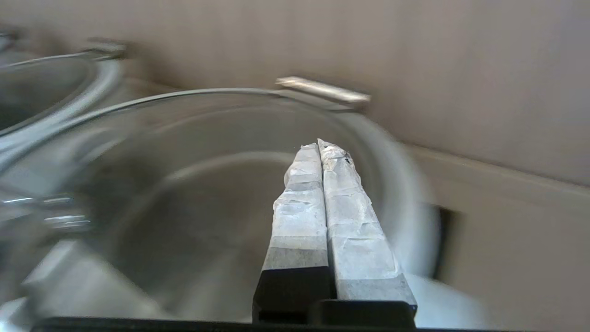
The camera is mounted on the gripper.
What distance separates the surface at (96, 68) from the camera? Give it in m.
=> about 0.479m
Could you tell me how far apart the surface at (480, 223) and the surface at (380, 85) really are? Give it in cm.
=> about 20.8cm
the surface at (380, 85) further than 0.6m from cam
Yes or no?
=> no
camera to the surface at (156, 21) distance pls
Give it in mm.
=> about 531mm
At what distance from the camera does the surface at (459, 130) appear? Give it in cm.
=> about 37.7cm
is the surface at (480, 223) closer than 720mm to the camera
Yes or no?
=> yes
